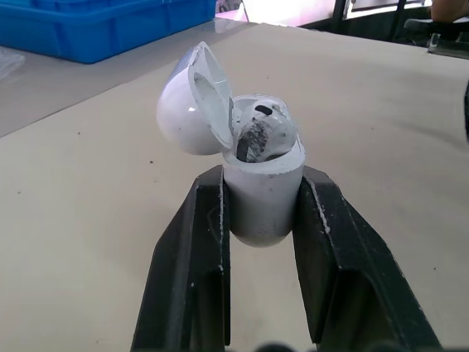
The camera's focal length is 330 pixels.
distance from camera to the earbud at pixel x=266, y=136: 8cm
